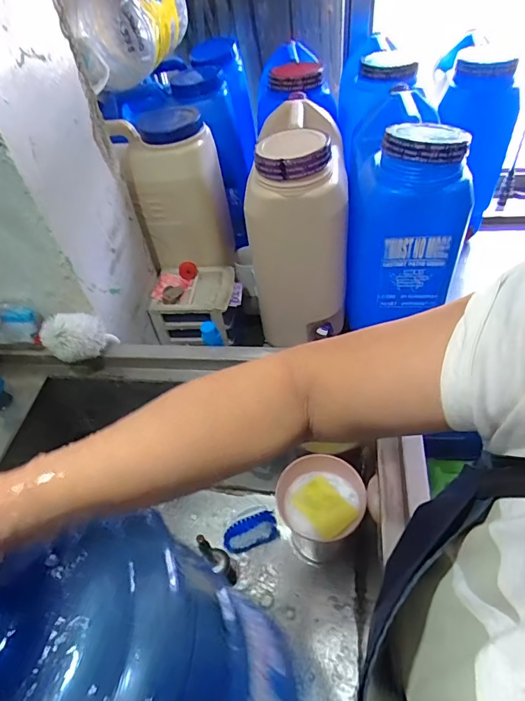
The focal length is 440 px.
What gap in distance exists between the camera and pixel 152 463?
0.943 feet

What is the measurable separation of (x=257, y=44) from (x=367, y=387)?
1.64 m

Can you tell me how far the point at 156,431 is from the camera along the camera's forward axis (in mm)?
295

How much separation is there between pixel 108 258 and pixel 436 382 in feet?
2.02

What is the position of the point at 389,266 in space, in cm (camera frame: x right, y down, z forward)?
(21.4, -14.1, 74.3)

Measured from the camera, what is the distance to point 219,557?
77.5 cm

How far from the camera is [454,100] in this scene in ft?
2.79

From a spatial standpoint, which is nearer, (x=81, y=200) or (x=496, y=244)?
(x=81, y=200)

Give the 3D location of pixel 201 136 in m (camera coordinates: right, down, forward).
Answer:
(-0.113, -0.394, 0.814)

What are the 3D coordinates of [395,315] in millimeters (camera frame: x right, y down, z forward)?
(243, -64, 804)

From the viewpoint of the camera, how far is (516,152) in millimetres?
1130

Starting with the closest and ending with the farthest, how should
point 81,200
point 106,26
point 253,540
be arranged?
point 81,200
point 253,540
point 106,26

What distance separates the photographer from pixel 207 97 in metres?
0.98

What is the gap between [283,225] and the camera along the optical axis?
72.6 cm

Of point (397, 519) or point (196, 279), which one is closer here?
point (397, 519)

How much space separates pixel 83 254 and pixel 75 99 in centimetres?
21.4

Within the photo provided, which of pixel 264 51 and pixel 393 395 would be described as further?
pixel 264 51

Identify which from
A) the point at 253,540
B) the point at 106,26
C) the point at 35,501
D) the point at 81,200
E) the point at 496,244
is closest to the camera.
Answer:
the point at 35,501

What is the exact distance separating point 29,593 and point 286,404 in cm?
21.5

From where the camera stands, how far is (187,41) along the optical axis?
4.728ft

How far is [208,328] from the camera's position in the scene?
66.5 centimetres

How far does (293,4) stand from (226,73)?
2.353ft

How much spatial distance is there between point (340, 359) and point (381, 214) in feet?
1.49
